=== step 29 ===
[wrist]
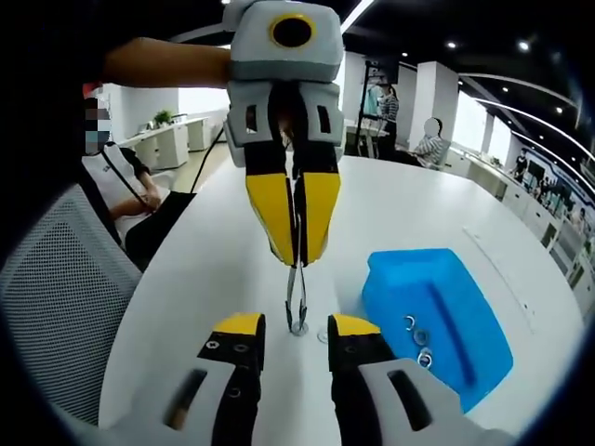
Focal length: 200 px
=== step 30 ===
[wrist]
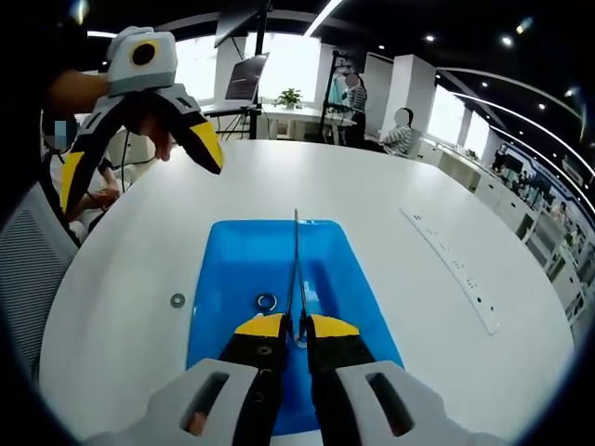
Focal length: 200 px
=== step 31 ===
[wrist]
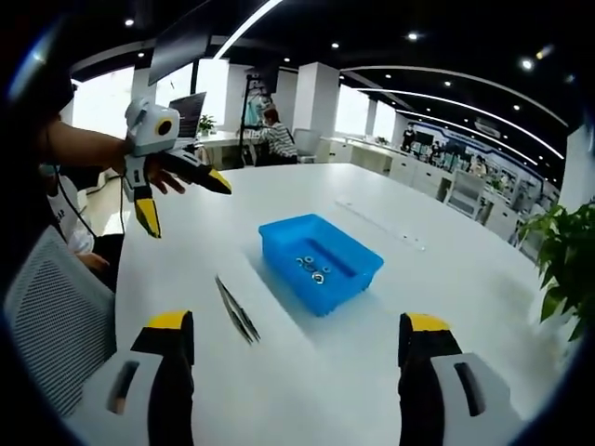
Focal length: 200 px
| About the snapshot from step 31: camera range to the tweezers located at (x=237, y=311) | 8.9 inches |
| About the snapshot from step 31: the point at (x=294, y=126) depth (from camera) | 163.1 inches |
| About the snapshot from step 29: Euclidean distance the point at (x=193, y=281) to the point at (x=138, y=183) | 30.7 inches |
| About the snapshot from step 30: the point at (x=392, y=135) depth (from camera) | 69.8 inches |
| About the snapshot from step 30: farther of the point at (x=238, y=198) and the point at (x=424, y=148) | the point at (x=424, y=148) |
